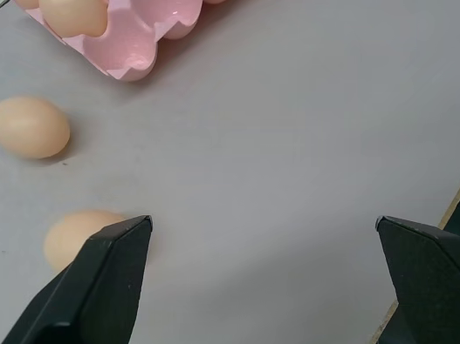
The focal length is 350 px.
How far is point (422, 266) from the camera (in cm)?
8.0
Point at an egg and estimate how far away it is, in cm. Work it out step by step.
Location: (29, 126)
Edges: (29, 97), (29, 158)
Size in pixels = 158 - 97 = 61 px
Physical size ≈ 3.7 cm
Distance = focal length * physical size / size in pixels = 350 * 3.7 / 61 = 21.2 cm
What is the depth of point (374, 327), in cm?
16.4
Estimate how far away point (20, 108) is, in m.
0.199
